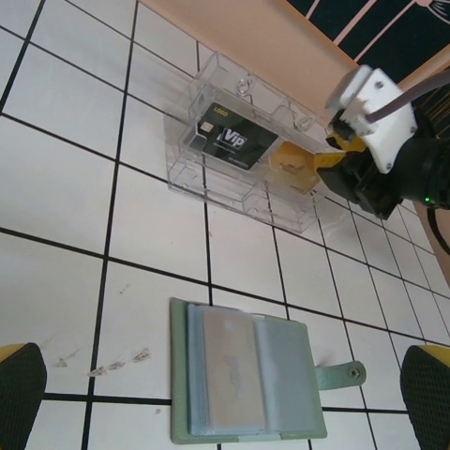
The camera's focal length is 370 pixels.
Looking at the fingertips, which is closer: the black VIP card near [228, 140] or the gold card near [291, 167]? The black VIP card
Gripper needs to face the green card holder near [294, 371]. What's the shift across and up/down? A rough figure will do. Right by 7 centimetres / down by 20 centimetres
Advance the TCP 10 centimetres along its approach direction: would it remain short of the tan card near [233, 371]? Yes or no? Yes
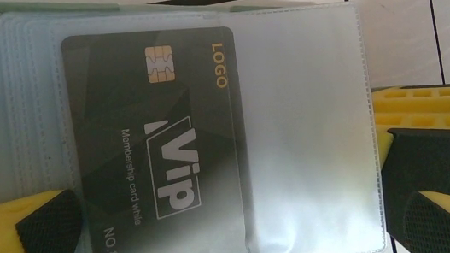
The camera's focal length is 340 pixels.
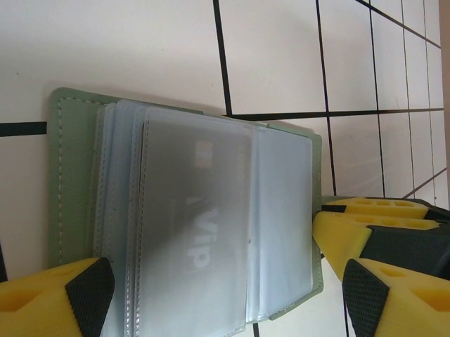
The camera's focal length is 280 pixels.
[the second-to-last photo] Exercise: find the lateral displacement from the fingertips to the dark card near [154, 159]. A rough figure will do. Left by 3 centimetres
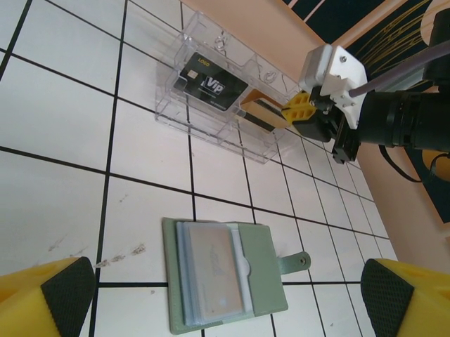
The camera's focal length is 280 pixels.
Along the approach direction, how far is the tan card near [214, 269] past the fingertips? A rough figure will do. 14 centimetres
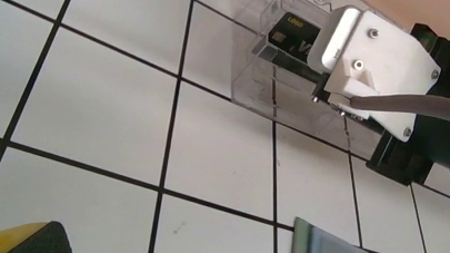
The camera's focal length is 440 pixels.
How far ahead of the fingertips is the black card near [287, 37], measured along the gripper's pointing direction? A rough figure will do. 30 centimetres
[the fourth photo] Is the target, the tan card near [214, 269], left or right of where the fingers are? Left
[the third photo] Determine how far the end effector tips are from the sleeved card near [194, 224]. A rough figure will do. 3 centimetres
